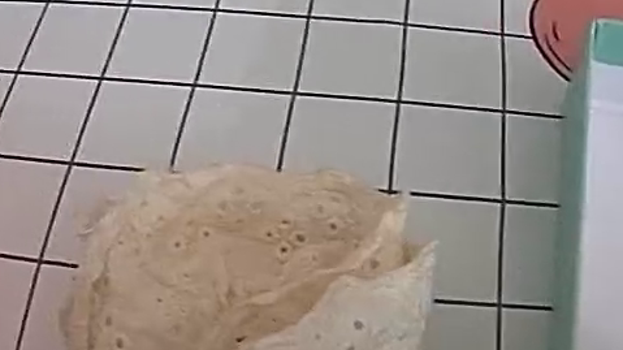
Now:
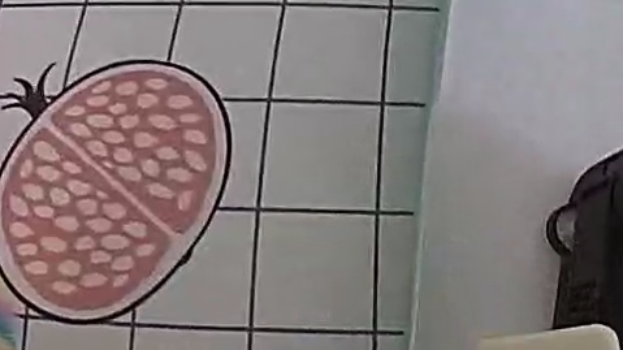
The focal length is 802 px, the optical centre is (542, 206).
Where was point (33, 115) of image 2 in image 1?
hidden
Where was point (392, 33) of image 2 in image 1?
[506, 229]
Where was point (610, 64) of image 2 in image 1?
out of view
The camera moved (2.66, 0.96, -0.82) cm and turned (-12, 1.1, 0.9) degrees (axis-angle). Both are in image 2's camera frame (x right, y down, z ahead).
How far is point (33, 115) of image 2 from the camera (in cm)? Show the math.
Match in image 1: hidden, so can't triangulate
Estimated depth: about 17.7 cm
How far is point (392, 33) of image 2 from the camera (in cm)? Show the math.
Match in image 1: (506, 229)
Lens distortion: small
Corrected for the turn = (506, 229) rotated by (12, -1.1, -0.9) degrees = (489, 60)
Parallax in x = 489 - 392 = 97 px
Pixels from centre = 489 - 542 = -53 px
Depth = (focal length * move right - pixels from centre * move ahead) / parallax = (802 * 2.66 - (-53) * (-0.82)) / 97 = (2133.32 - 43.46) / 97 = 2089.86 / 97 = 21.5 cm
